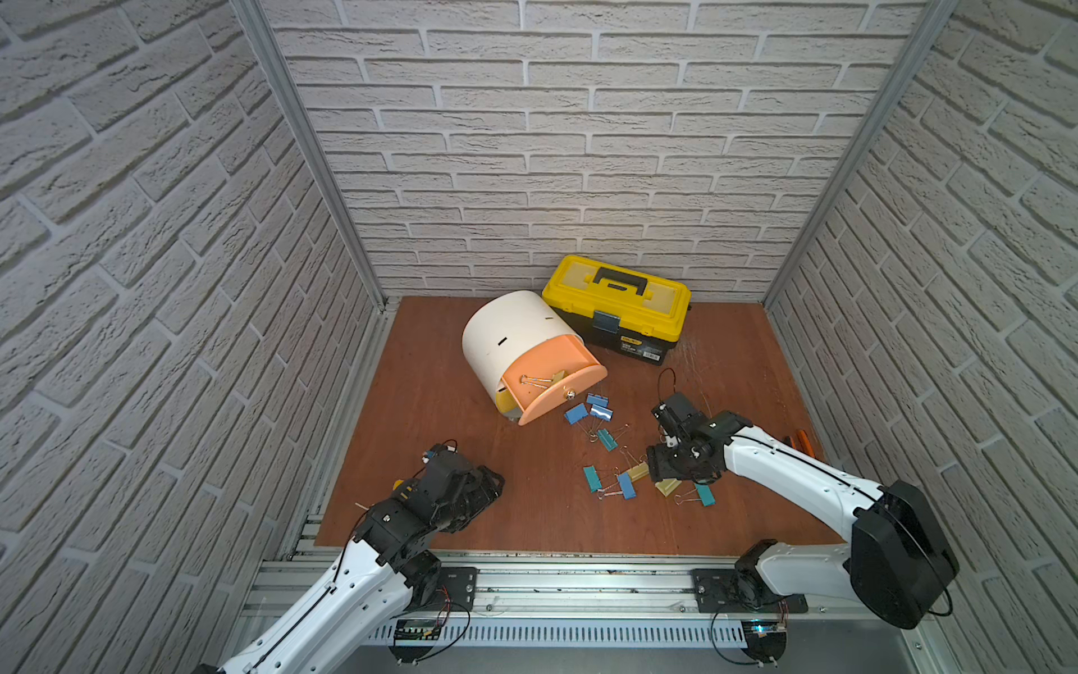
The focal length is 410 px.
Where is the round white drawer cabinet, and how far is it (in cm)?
(504, 324), 89.6 cm
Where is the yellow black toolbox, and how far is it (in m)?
(640, 317), 0.978 m
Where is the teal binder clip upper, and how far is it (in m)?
(607, 438), 0.940 m
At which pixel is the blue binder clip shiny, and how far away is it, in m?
(603, 413), 0.979 m
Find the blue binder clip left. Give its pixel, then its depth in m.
(579, 411), 0.986 m
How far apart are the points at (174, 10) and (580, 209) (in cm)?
77.3
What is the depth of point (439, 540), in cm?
81.4
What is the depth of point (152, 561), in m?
0.56
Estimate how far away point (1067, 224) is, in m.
0.53
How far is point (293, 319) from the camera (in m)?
0.86
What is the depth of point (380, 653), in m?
0.71
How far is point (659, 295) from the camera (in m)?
1.02
